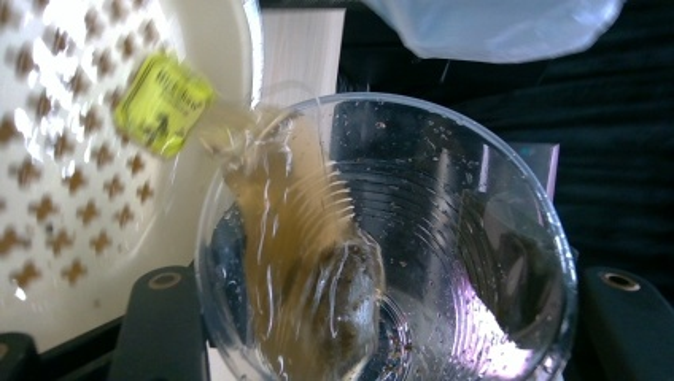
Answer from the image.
Identify the one closer to the camera: the point at column 595, row 23 or the strainer at column 72, row 197.

the strainer at column 72, row 197

Tell me how far it is between the strainer at column 72, row 197 and the point at column 132, row 23.

approximately 6.0 centimetres

Would you say the point at column 132, row 23 sits under 28 centimetres away from the camera? Yes or no?

yes

Which one is deeper in the image, the point at column 426, row 43 or the point at column 546, row 96?

the point at column 546, row 96

How far away does the point at column 350, row 61 sit from the point where this was shot?

approximately 196.0 centimetres

From this vantage point, how far off is the point at column 56, row 234?

approximately 10.0 centimetres

Tell me how far into the scene the point at column 26, row 56 sits, measured from the camera.

approximately 8.9 centimetres

